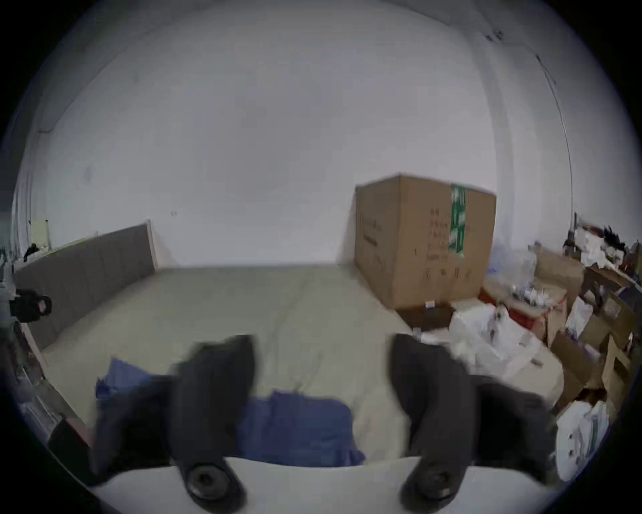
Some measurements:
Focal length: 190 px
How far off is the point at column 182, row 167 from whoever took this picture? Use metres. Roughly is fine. Close to 0.98 metres.
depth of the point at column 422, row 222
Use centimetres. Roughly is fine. That's 60 centimetres.
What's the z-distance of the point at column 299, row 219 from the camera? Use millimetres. That's 1167 millimetres.
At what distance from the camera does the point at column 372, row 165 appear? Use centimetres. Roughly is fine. 110 centimetres.
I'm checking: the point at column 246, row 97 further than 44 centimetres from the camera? Yes
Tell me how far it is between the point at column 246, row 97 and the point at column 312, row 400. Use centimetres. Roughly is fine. roughly 154 centimetres
